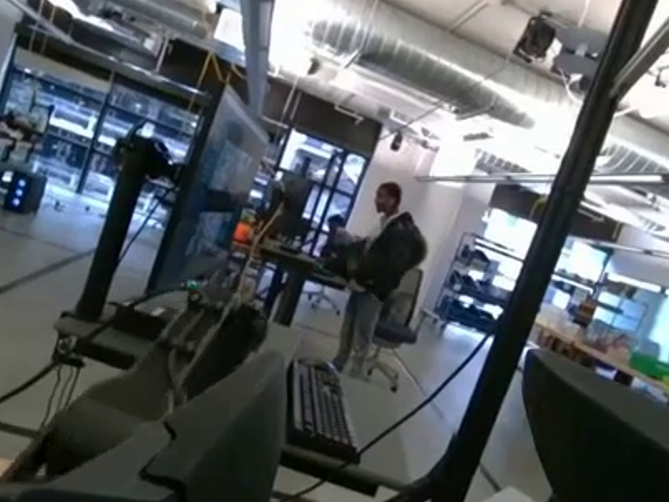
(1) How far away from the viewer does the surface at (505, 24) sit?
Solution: 3.89 m
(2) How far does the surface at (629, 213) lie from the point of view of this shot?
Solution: 5.19 m
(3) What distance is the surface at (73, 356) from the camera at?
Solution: 1.11 m
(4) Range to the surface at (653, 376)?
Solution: 3.74 m
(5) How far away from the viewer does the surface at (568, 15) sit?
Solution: 3.50 m
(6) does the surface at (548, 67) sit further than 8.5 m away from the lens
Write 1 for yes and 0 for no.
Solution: 0
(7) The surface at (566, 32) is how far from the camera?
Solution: 3.46 m
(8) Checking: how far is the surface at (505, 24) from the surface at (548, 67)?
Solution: 0.50 m
